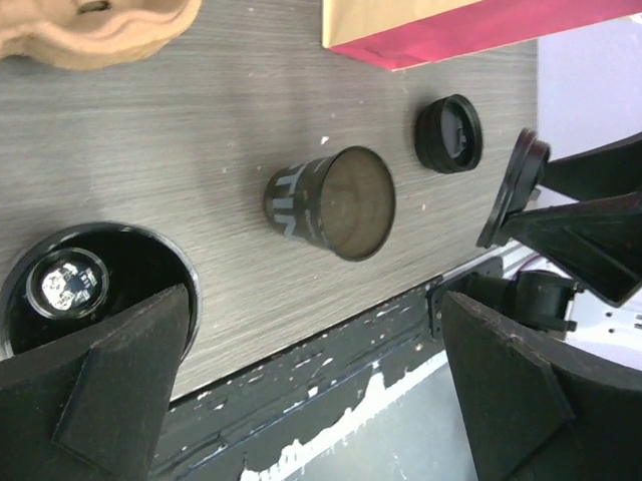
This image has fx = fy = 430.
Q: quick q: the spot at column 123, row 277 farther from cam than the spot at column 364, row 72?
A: no
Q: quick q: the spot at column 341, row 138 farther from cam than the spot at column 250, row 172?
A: yes
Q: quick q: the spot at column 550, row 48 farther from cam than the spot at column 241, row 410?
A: yes
